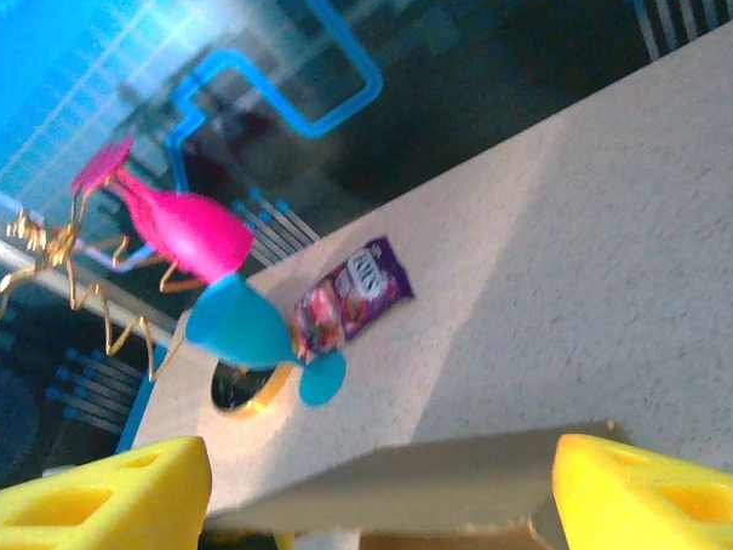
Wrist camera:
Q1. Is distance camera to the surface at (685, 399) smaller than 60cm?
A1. yes

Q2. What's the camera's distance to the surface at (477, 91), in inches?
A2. 22.1in

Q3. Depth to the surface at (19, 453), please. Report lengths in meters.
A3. 0.716m

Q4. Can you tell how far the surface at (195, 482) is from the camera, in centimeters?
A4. 8.7cm

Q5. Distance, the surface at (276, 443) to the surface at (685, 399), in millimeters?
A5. 420mm

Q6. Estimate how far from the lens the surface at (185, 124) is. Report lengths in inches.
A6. 24.6in

